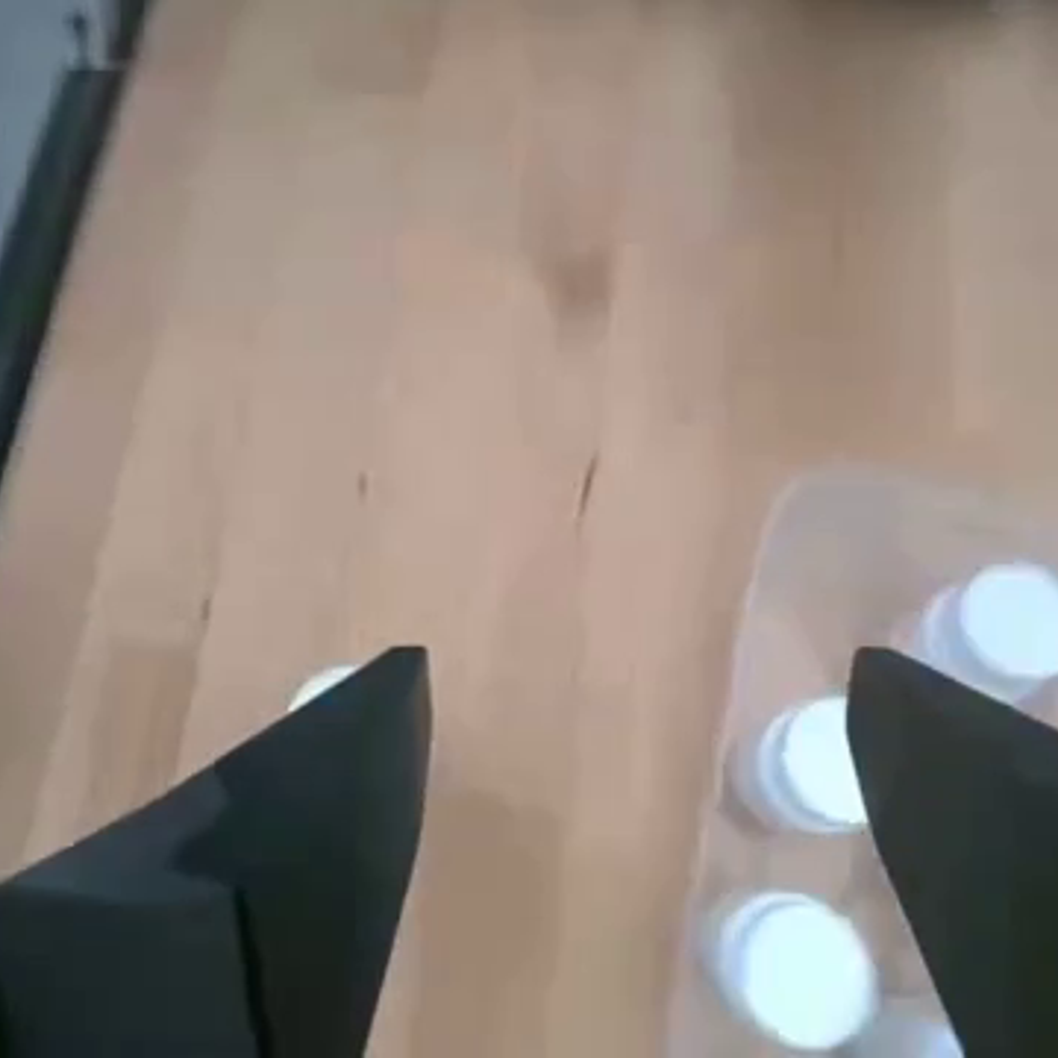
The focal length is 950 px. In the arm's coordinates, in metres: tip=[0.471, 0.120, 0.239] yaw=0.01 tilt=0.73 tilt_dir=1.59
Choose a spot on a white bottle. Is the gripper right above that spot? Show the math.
White bottle: at (783, 950)
Going straight down, the gripper lands at: (576, 830)
Offset right in the picture: about 0.055 m
Offset up in the picture: about -0.037 m
Picture right, in the arm's axes = (cos(yaw), sin(yaw)) = (cos(0.01), sin(0.01)) = (1.000, 0.010)
Picture up, in the arm's axes = (-sin(yaw), cos(yaw)) = (-0.010, 1.000)
Move = offset right * picture right + offset up * picture up = 0.055 * (1.000, 0.010) + (-0.037) * (-0.010, 1.000) = (0.055, -0.036) m
Goal = tip + move = (0.471, 0.120) + (0.055, -0.036) = (0.526, 0.084) m
Length of the move = sqrt(0.055^2 + (-0.036)^2) = 0.066 m
Lined up (within 0.02 m)? 0.066 >= 0.02, so no
